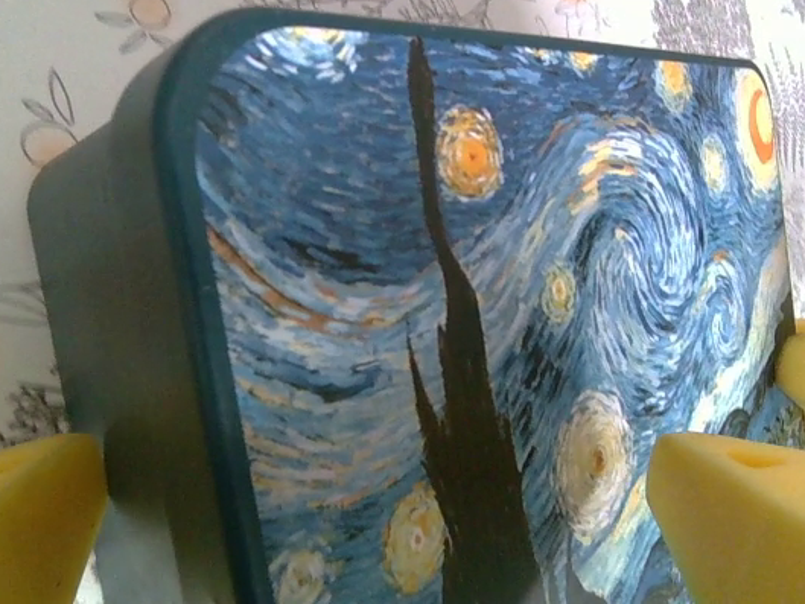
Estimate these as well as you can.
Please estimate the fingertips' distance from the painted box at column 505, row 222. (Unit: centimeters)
The painted box at column 505, row 222 is 4.1 centimeters away.
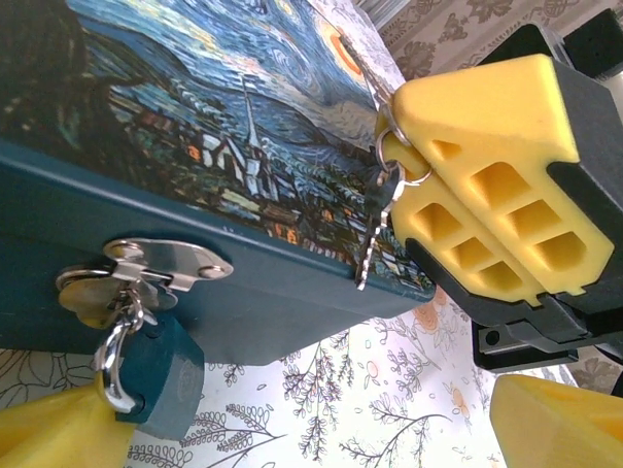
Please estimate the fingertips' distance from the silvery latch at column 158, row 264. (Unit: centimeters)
The silvery latch at column 158, row 264 is 4.8 centimeters away.
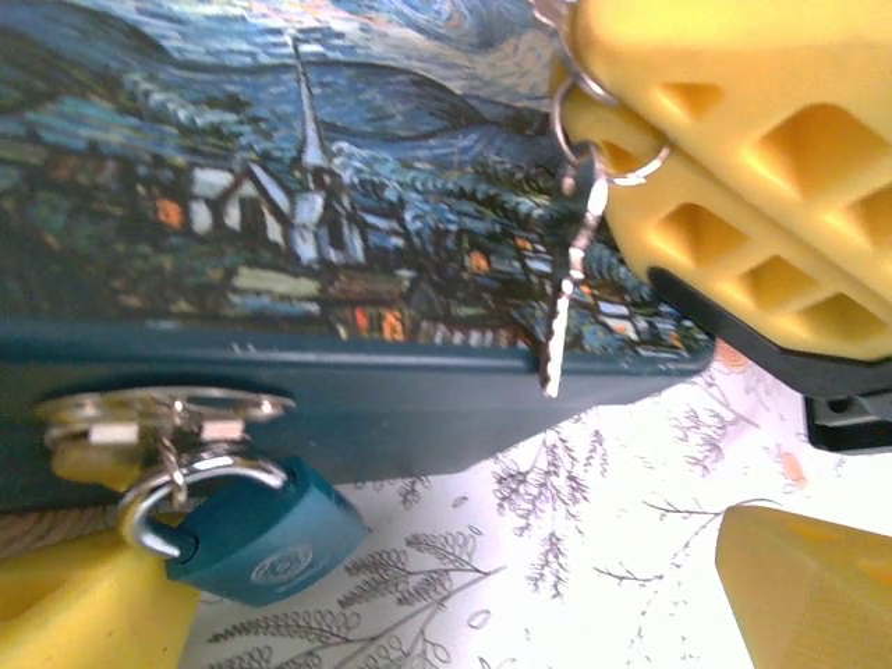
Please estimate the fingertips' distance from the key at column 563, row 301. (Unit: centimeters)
The key at column 563, row 301 is 4.7 centimeters away.
